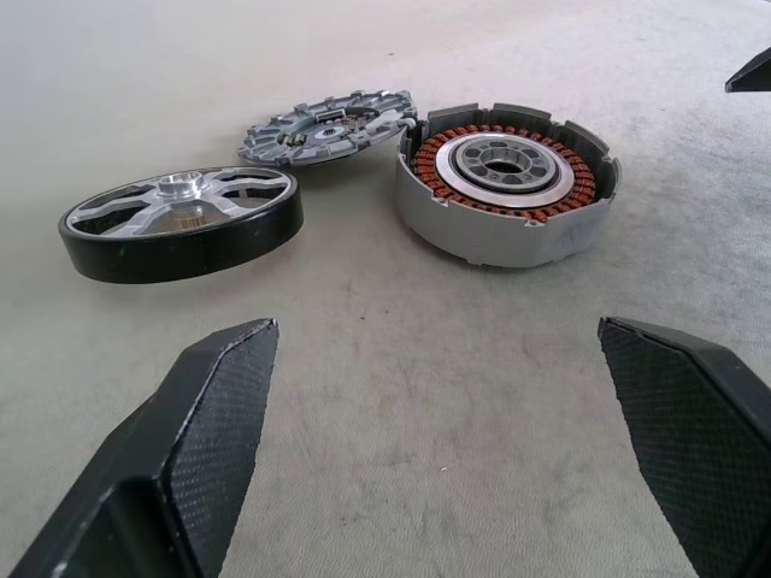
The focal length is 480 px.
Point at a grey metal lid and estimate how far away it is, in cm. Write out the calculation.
Pixel: (325, 131)
Endpoints: (239, 149), (414, 109)
Size in the image = √((414 - 239)² + (149 - 109)²) = 180 px
True size ≈ 8.6 cm
Depth = focal length · true size / size in the image = 480 · 8.6 / 180 = 22.9 cm
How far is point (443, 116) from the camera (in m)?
0.22
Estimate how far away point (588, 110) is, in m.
0.29
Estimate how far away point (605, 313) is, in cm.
17.0
